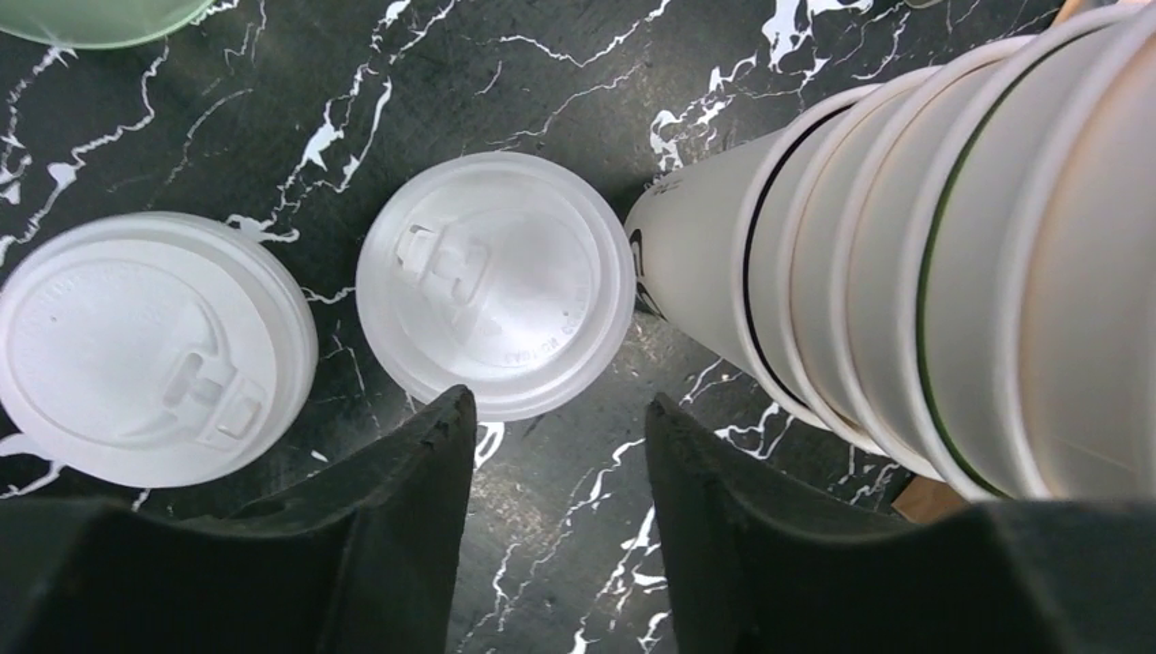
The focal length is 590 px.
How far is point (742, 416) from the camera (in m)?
0.274
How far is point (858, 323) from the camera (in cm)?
10.2
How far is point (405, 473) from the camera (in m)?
0.090
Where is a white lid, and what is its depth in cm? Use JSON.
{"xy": [495, 269], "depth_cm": 20.0}
